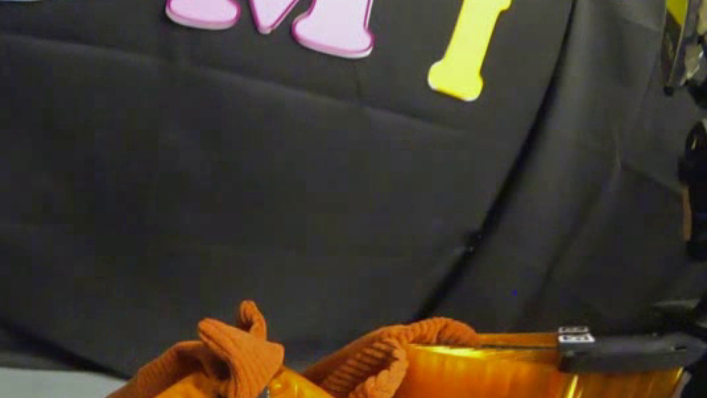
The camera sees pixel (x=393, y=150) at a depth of 784 mm.
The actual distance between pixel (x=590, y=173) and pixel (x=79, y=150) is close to 1116 mm.
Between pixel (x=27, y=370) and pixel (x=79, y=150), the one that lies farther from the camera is pixel (x=27, y=370).
